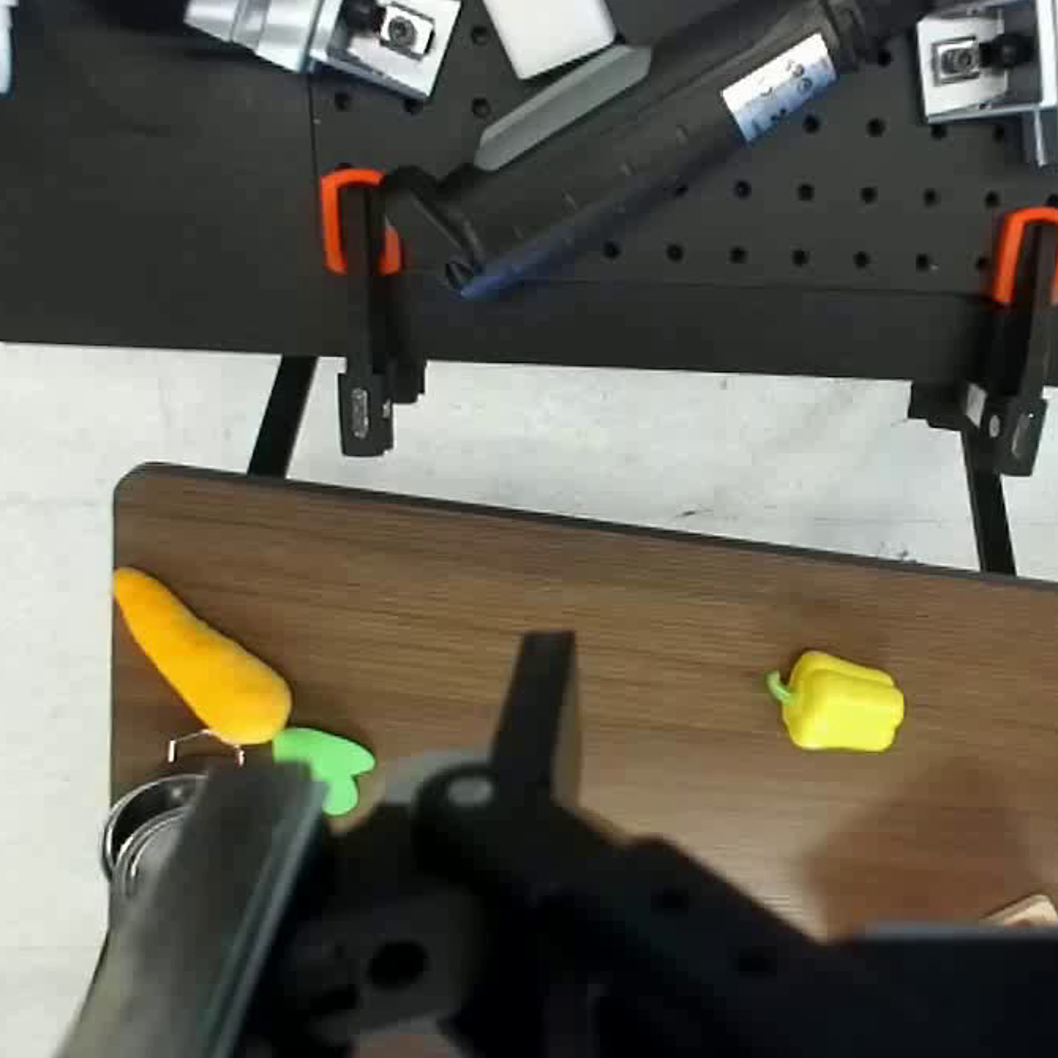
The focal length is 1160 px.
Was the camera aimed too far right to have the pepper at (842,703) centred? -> no
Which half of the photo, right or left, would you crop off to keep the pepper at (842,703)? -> left
